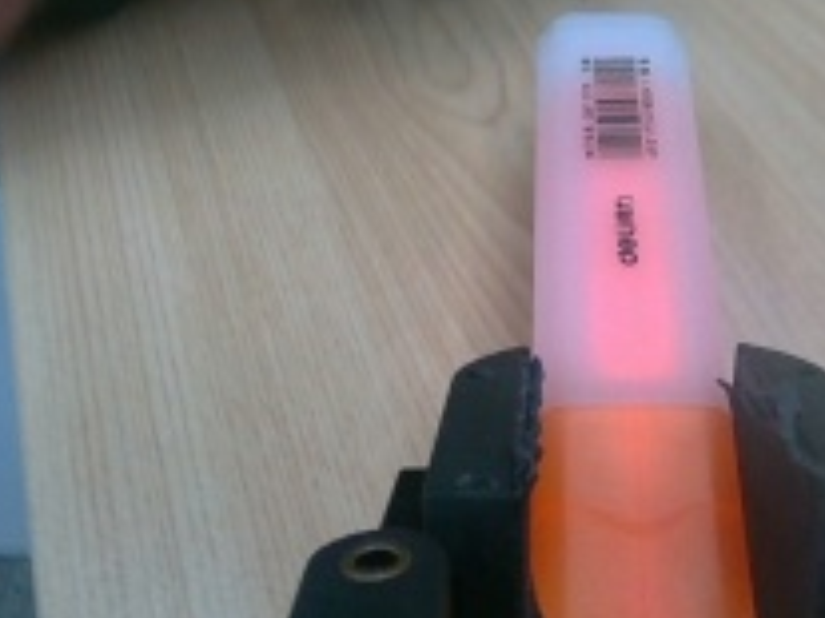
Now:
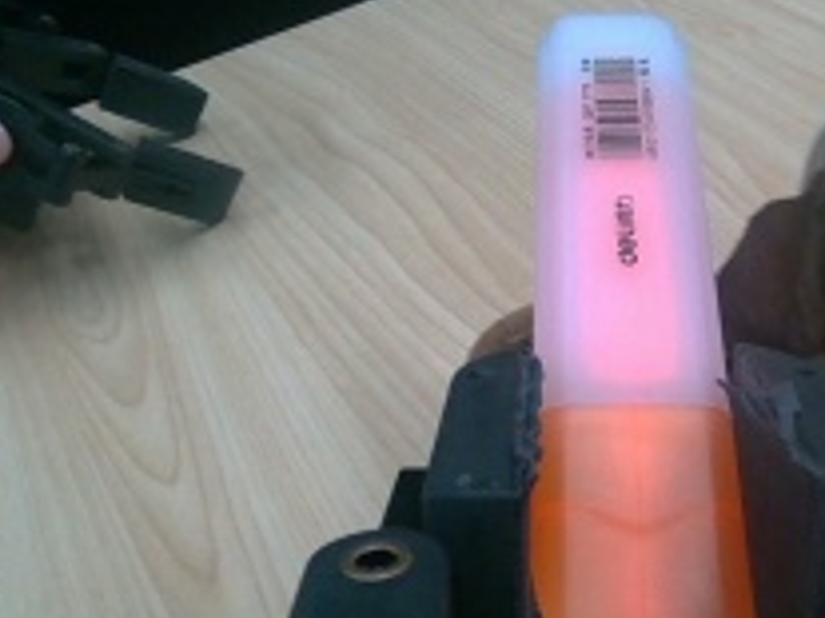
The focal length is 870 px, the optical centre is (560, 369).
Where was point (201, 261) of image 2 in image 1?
[626, 2]
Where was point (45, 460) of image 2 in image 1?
[426, 330]
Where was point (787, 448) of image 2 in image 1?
on the gripper
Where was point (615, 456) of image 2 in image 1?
moved
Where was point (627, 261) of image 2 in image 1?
moved
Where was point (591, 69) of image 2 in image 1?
moved
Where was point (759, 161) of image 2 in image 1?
out of view
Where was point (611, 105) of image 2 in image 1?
moved
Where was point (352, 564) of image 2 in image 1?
on the gripper
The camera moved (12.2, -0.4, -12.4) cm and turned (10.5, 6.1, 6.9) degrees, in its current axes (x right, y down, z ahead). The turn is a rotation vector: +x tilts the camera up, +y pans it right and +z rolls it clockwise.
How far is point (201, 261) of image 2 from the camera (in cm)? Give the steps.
In image 1: (626, 2)
Lens distortion: small
Without the rotation = (626, 2) rotated by (-10.5, -6.1, -6.9) degrees = (499, 178)
Shift in x = 499 - 201 = 298 px
Pixels from centre = 499 - 560 = -61 px
Depth = (focal length × move right - pixels from centre × move ahead) / shift = (870 × 12.2 - (-61) × (-12.4)) / 298 = (10614 - 756.4) / 298 = 9857.6 / 298 = 33.1 cm
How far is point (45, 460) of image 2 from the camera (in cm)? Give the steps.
In image 1: (426, 330)
Lens distortion: small
Without the rotation = (426, 330) rotated by (-10.5, -6.1, -6.9) degrees = (333, 514)
Shift in x = 333 - 45 = 288 px
Pixels from centre = 333 - 560 = -227 px
Depth = (focal length × move right - pixels from centre × move ahead) / shift = (870 × 12.2 - (-227) × (-12.4)) / 288 = (10614 - 2814.8) / 288 = 7799.2 / 288 = 27.1 cm
